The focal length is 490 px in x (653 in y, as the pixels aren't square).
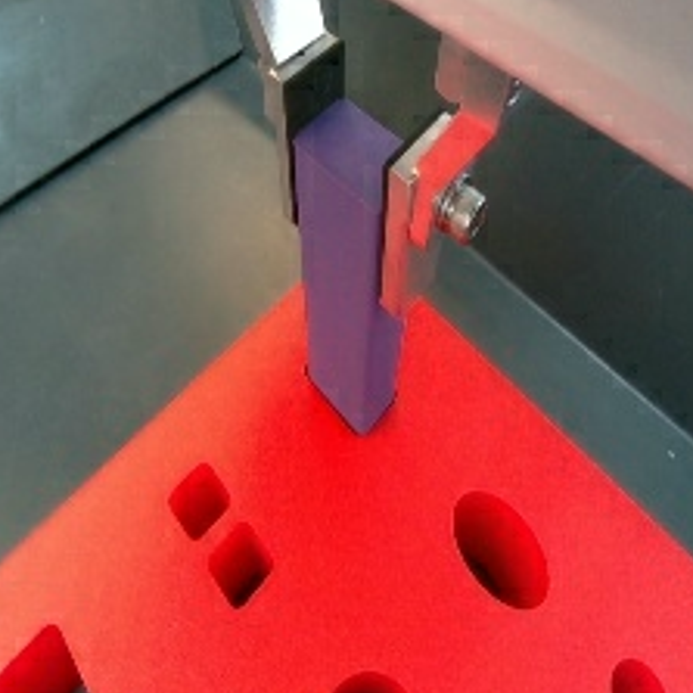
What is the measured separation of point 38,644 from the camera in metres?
0.160

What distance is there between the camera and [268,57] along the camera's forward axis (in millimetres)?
121

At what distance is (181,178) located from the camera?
0.327 meters

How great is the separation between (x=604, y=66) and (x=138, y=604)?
17.2 cm

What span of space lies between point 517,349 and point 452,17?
0.218 meters

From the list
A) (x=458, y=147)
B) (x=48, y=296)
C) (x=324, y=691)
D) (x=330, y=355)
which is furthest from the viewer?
(x=48, y=296)

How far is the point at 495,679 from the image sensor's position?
0.518 feet

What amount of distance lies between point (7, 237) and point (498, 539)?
0.315m

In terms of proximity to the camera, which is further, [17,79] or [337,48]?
[17,79]

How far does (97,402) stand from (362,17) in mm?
242

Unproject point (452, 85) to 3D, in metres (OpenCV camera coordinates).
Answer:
(0.023, -0.042, 0.104)

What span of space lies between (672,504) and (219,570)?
0.214 meters

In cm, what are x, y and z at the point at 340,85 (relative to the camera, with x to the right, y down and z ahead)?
(-0.2, -5.5, 13.4)

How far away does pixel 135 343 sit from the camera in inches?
10.54

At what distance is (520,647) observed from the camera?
16.2 cm

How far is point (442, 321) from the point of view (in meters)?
0.221

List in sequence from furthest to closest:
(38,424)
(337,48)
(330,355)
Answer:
(38,424) → (330,355) → (337,48)

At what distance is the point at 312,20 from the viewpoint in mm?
125

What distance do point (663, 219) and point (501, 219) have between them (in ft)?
0.267

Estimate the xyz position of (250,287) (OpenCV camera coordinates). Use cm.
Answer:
(-5.8, -2.7, 28.8)

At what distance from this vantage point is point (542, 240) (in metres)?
0.276

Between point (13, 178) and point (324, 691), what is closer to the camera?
point (324, 691)
